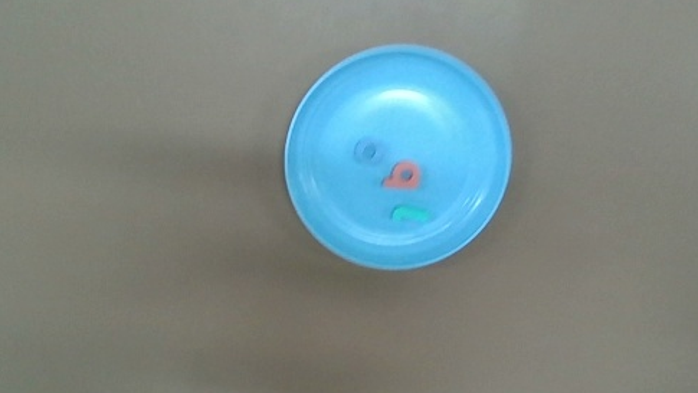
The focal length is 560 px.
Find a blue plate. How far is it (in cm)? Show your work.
Pixel: (397, 146)
Opposite edges: (285, 156), (510, 156)
Apparent size = 510 - 285 = 225 px
True size ≈ 19.7 cm
Depth = focal length · true size / apparent size = 560 · 19.7 / 225 = 49.0 cm
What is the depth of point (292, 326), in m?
0.558
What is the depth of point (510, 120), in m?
0.505
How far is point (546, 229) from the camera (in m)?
0.535
